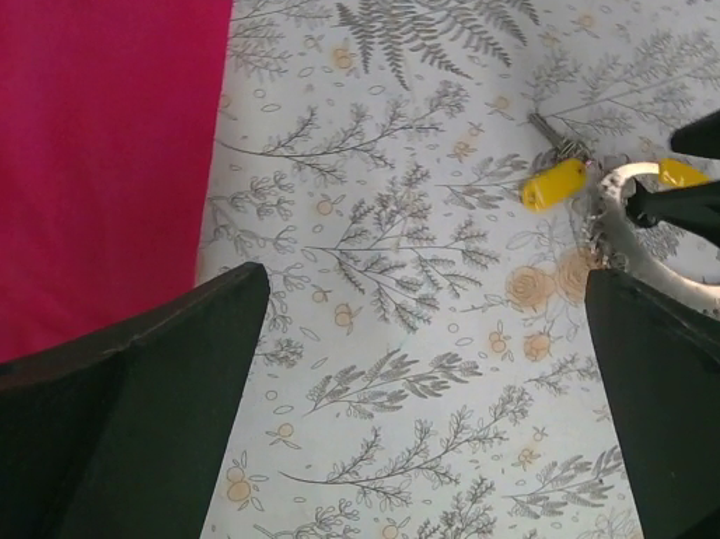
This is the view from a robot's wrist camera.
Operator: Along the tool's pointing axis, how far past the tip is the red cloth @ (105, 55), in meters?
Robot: around 0.181 meters
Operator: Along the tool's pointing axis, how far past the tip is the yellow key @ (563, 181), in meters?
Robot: around 0.163 meters
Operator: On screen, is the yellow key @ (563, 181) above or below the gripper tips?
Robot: above
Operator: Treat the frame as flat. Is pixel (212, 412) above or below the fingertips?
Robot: below
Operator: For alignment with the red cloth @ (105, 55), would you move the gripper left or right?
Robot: left
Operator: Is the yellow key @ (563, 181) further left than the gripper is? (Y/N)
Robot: N
